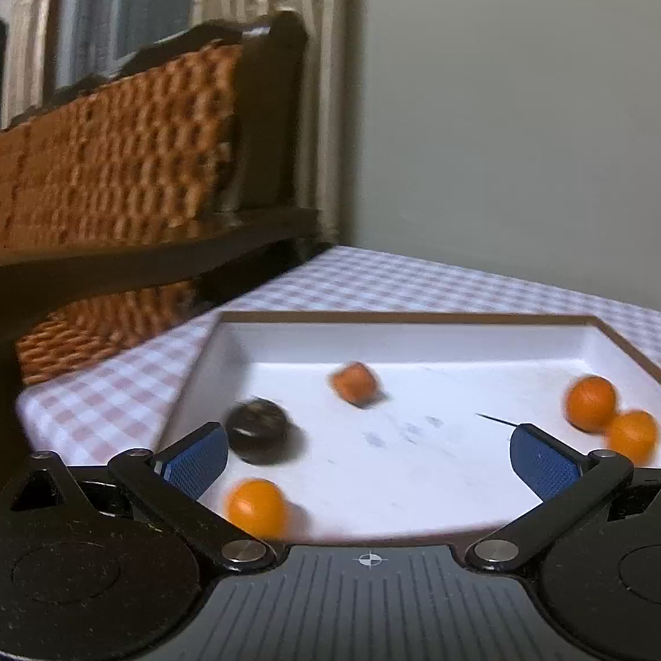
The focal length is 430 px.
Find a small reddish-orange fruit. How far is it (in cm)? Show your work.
Location: (354, 382)
Opposite edges: (343, 367), (369, 402)
Size in the image = sqrt((369 - 343)^2 + (402 - 367)^2) = 44 px
Actual size: about 3.0 cm
Depth = focal length * actual size / size in the image = 430 * 3.0 / 44 = 29.3 cm
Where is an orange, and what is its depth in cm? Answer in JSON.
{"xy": [257, 506], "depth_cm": 17.6}
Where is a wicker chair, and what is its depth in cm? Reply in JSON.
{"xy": [105, 166], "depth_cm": 68.9}
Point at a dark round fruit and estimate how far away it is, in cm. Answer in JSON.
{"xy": [258, 431], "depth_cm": 22.8}
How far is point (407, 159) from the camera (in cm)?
65.2
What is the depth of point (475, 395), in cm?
31.3
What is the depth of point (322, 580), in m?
0.055
